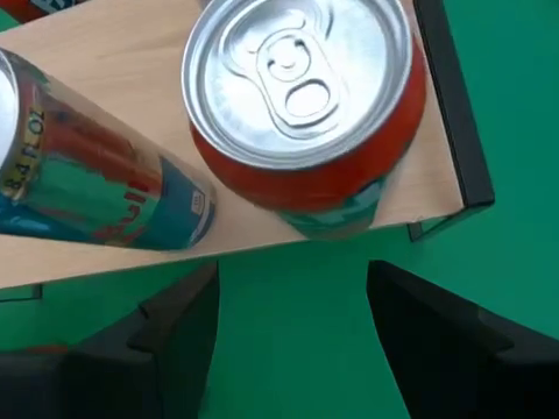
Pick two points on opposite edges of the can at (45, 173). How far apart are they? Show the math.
Real span ≈ 4.7 cm
Endpoints: (39, 236), (55, 81)
Apparent span = √((55 − 39)² + (236 − 81)²) = 156 px
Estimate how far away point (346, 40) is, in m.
0.088
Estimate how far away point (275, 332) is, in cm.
34.4
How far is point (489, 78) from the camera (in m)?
0.332
